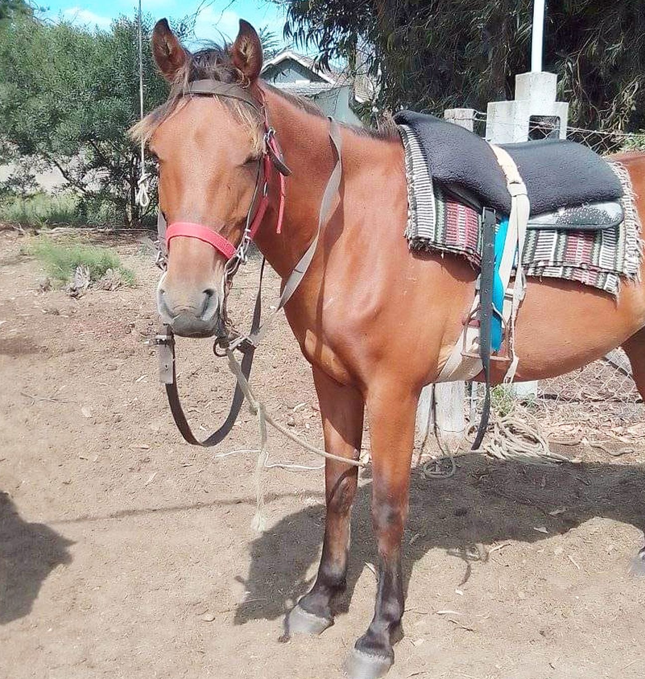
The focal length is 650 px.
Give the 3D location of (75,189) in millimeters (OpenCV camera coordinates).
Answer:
(-4347, -2654, 11654)

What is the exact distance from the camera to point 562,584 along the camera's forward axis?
8.95 ft

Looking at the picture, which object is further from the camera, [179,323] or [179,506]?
[179,506]

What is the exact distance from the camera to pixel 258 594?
2.71 m

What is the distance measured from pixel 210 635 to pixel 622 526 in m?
1.99

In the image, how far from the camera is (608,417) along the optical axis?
4.19 metres

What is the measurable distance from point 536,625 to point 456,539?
63 centimetres

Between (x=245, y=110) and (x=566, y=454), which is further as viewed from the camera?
(x=566, y=454)

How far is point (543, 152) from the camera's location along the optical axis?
2.37m

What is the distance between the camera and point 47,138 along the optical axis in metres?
10.5

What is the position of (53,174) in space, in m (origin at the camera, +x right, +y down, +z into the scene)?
(-5.02, -3.08, 12.35)

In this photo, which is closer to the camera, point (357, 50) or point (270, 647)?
point (270, 647)

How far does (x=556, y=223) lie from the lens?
2.24 meters

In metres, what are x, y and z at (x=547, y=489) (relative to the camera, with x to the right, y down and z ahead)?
(1.21, 0.80, 3.47)

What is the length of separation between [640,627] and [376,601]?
1018 millimetres

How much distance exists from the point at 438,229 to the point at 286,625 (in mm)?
1593

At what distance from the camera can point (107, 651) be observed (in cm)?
238

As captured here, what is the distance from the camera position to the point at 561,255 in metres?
2.26

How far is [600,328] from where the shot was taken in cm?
238

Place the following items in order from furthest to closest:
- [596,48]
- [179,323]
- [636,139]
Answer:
[596,48]
[636,139]
[179,323]

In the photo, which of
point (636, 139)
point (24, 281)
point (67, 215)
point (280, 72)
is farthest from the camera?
point (280, 72)

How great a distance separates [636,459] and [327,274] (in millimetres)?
2645

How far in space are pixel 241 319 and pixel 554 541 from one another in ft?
12.1
